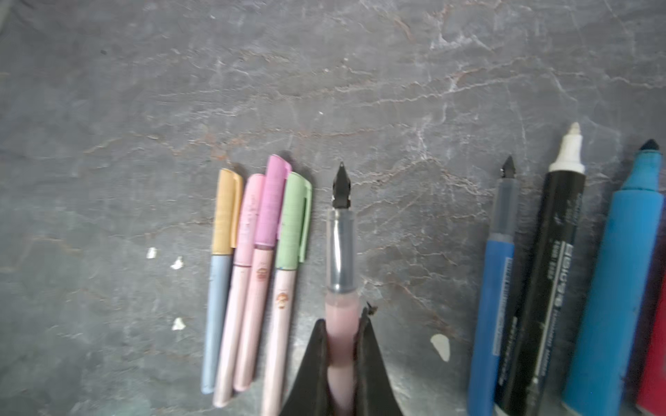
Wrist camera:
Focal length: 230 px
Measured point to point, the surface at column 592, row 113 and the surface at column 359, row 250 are six inches apart.
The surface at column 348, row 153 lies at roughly six inches from the camera.
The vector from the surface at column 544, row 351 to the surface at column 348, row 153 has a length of five inches.
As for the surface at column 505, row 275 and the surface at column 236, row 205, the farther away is the surface at column 236, row 205.
